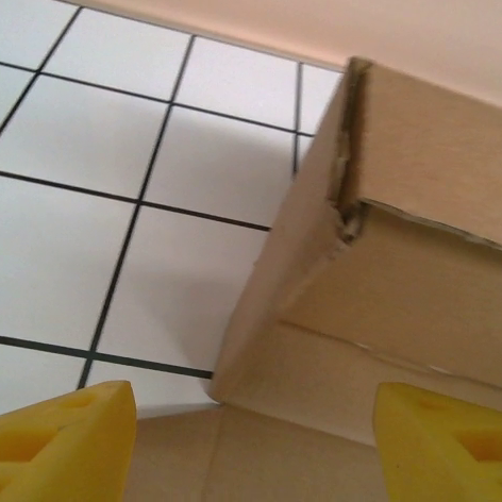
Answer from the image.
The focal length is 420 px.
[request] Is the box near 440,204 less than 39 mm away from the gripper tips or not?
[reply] no
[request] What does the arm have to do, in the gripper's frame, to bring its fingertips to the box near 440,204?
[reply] right by 36 mm, then up by 44 mm, then forward by 8 mm
